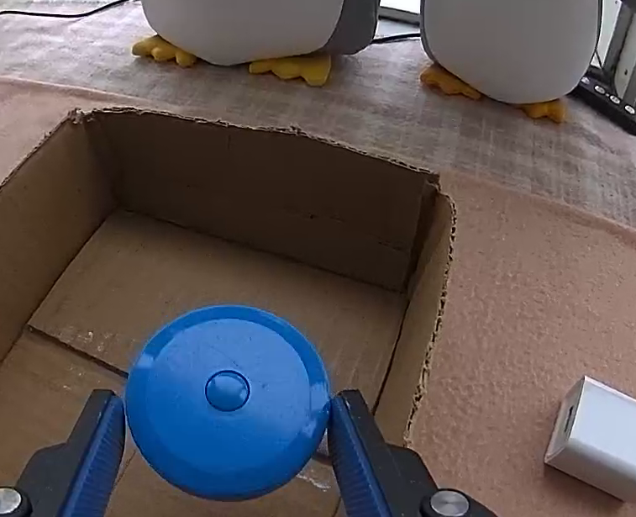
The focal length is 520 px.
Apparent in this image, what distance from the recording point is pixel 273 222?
0.223 meters

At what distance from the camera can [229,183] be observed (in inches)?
8.55

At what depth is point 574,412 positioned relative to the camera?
0.582 ft

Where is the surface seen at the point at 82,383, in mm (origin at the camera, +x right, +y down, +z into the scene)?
(-95, 52, 192)

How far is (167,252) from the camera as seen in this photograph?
0.233 m

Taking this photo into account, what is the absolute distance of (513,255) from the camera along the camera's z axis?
0.815 ft

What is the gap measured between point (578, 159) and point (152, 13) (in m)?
0.311

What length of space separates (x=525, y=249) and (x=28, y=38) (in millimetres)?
446

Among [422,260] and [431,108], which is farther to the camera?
[431,108]

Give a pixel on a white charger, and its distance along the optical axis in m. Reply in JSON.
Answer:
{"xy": [609, 446], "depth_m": 0.165}

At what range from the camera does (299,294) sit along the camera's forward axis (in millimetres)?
222

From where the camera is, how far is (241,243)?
237 mm

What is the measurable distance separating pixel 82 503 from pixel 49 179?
16.8cm

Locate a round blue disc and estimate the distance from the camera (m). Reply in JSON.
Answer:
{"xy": [227, 400], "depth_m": 0.108}

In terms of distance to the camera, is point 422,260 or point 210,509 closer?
point 210,509

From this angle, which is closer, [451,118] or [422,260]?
[422,260]

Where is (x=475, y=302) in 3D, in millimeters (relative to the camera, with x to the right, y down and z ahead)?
(73, 19, 231)

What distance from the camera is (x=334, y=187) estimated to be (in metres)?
0.201

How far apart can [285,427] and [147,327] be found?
0.393 ft
